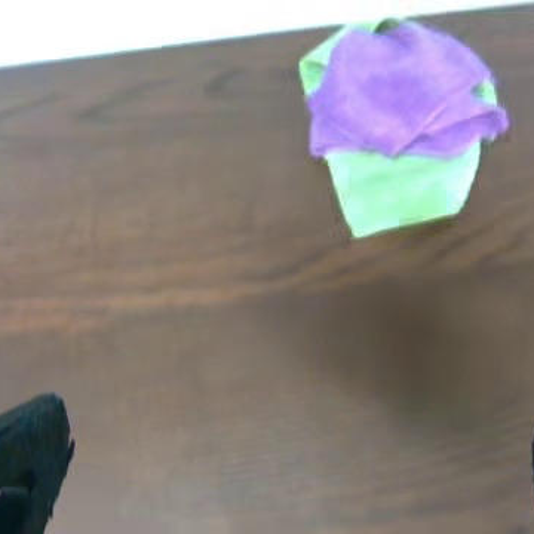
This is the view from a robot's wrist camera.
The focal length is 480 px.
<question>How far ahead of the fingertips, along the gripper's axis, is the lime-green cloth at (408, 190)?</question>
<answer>Around 33 centimeters</answer>
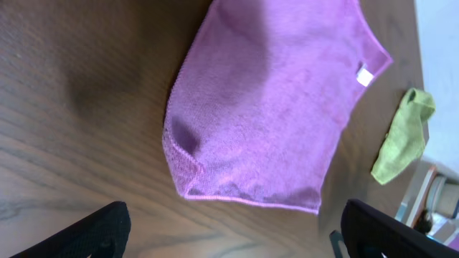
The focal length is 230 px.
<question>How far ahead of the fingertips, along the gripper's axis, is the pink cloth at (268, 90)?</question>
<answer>Around 17 centimeters</answer>
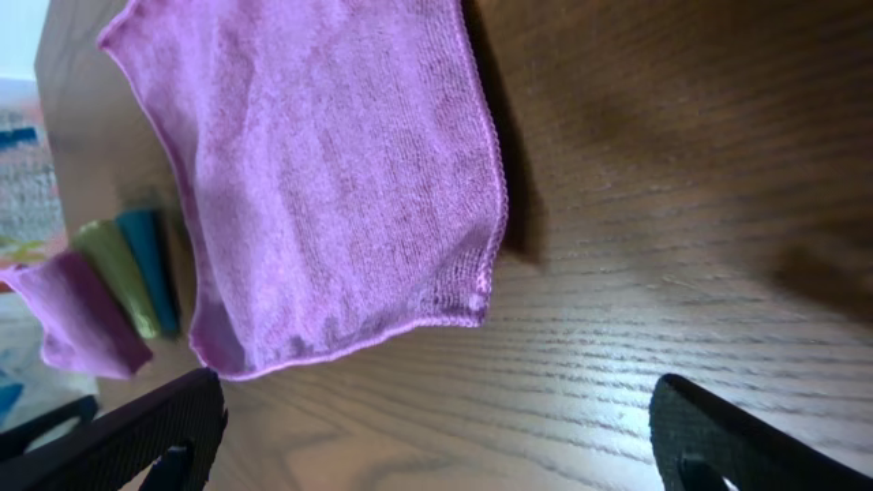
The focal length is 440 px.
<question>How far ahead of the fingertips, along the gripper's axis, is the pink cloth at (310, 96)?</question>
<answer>Around 17 centimeters</answer>
